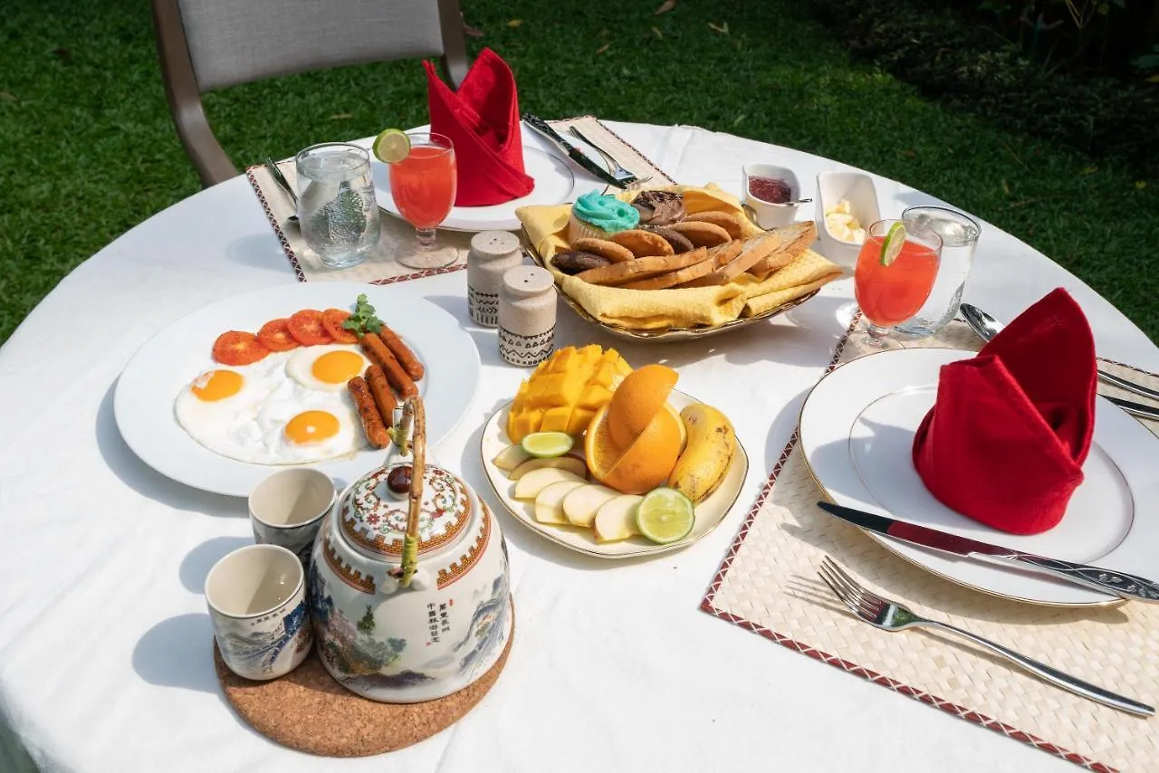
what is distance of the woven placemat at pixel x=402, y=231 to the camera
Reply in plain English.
The camera is separated from the woven placemat at pixel x=402, y=231 by 1339 millimeters.

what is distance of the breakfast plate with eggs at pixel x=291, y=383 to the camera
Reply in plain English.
The camera is separated from the breakfast plate with eggs at pixel x=291, y=383 by 1079 millimeters.

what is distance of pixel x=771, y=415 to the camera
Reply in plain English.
The camera is separated from pixel x=771, y=415 by 1113 millimeters.

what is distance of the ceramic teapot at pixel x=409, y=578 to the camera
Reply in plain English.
The camera is separated from the ceramic teapot at pixel x=409, y=578 by 798 millimeters.

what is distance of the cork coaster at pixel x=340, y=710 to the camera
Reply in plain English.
The camera is separated from the cork coaster at pixel x=340, y=710 by 858 millimeters.

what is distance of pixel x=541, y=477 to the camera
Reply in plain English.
The camera is separated from pixel x=541, y=477 by 995 millimeters.

